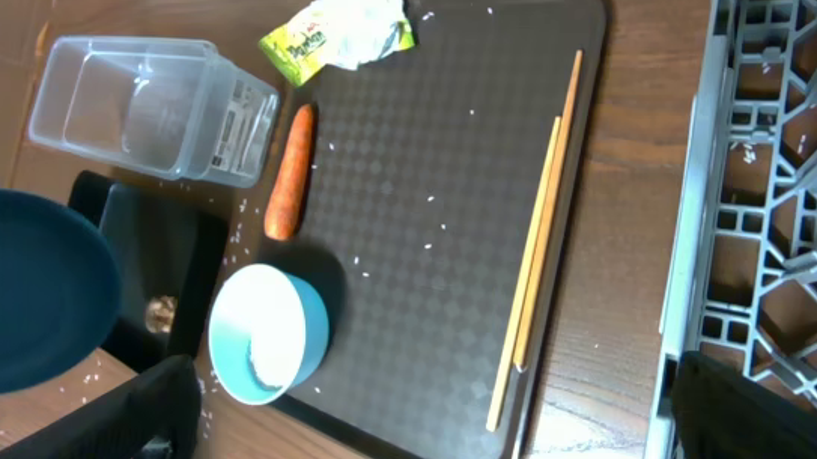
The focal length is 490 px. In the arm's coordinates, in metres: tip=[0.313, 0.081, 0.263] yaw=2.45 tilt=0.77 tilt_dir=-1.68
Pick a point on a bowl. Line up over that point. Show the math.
Bowl: at (268, 307)
Going straight down, the gripper lands at: (629, 335)
Error right in the picture ≈ -0.317 m
Error up in the picture ≈ 0.017 m
Picture right, in the arm's axes = (cos(yaw), sin(yaw)) = (cos(2.45), sin(2.45)) = (-0.770, 0.638)
Picture up, in the arm's axes = (-sin(yaw), cos(yaw)) = (-0.638, -0.770)
Move = error right · picture right + error up · picture up = -0.317 · (-0.770, 0.638) + 0.017 · (-0.638, -0.770) = (0.233, -0.215) m
New position = tip + move = (0.313, 0.081) + (0.233, -0.215) = (0.546, -0.134) m
Length of the move = √(0.233² + (-0.215)²) = 0.317 m
Lined up before moving (within 0.02 m)? 0.317 ≥ 0.02, so no
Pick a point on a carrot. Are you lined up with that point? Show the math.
Carrot: at (282, 218)
Going straight down, the gripper lands at: (629, 335)
Error right in the picture ≈ -0.298 m
Error up in the picture ≈ 0.100 m
Picture right, in the arm's axes = (cos(yaw), sin(yaw)) = (cos(2.45), sin(2.45)) = (-0.770, 0.638)
Picture up, in the arm's axes = (-sin(yaw), cos(yaw)) = (-0.638, -0.770)
Move = error right · picture right + error up · picture up = -0.298 · (-0.770, 0.638) + 0.100 · (-0.638, -0.770) = (0.166, -0.267) m
New position = tip + move = (0.313, 0.081) + (0.166, -0.267) = (0.479, -0.186) m
Length of the move = √(0.166² + (-0.267)²) = 0.314 m
Lined up (within 0.02 m)? 0.314 ≥ 0.02, so no
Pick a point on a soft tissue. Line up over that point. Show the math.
Soft tissue: at (348, 29)
Going straight down, the gripper lands at: (629, 335)
Error right in the picture ≈ -0.208 m
Error up in the picture ≈ 0.257 m
Picture right, in the arm's axes = (cos(yaw), sin(yaw)) = (cos(2.45), sin(2.45)) = (-0.770, 0.638)
Picture up, in the arm's axes = (-sin(yaw), cos(yaw)) = (-0.638, -0.770)
Move = error right · picture right + error up · picture up = -0.208 · (-0.770, 0.638) + 0.257 · (-0.638, -0.770) = (-0.004, -0.331) m
New position = tip + move = (0.313, 0.081) + (-0.004, -0.331) = (0.309, -0.250) m
Length of the move = √((-0.004)² + (-0.331)²) = 0.331 m
Lined up before moving (within 0.02 m)? 0.331 ≥ 0.02, so no
